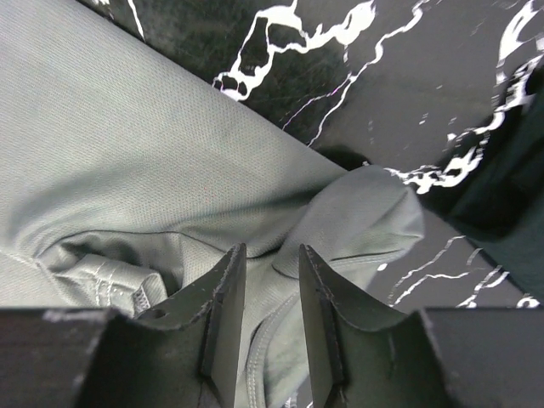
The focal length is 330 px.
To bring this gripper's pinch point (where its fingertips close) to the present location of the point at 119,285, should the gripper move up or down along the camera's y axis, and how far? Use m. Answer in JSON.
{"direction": "down", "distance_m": 0.018}

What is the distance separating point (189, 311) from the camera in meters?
0.077

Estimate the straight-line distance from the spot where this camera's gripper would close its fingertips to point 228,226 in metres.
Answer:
0.037

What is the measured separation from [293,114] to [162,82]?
0.063 m

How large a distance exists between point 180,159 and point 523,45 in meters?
0.189

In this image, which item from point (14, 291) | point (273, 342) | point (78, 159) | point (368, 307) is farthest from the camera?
point (273, 342)

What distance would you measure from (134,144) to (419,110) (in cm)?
14.8

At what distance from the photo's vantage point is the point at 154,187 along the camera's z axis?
164 mm

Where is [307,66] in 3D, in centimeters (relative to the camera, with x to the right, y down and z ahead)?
(1.5, -6.7, 15.9)

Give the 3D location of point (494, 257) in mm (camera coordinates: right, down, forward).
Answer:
(142, 33, 214)

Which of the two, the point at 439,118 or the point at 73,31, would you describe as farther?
the point at 439,118

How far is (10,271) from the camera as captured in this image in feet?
0.564

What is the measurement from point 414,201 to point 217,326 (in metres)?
0.122

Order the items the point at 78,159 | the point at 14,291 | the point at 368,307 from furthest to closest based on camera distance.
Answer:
the point at 14,291 → the point at 78,159 → the point at 368,307

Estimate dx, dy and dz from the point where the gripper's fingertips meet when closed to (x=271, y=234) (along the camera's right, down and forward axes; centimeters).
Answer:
(0.0, -0.6, 2.4)

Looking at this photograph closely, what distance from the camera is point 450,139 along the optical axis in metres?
0.190

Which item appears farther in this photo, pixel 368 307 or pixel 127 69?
pixel 127 69

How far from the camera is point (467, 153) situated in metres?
0.196

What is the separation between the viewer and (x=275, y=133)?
0.167m

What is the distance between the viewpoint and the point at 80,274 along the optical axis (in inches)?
6.25

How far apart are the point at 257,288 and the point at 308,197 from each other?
0.182 ft

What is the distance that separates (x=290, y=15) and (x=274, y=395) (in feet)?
0.768

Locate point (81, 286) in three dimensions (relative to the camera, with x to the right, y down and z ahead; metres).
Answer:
(-0.097, 0.039, 0.166)

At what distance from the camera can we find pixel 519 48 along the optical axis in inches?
6.90

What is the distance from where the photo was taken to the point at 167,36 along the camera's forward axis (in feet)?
0.466

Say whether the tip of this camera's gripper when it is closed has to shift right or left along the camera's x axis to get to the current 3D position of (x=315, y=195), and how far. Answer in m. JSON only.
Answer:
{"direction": "right", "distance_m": 0.023}
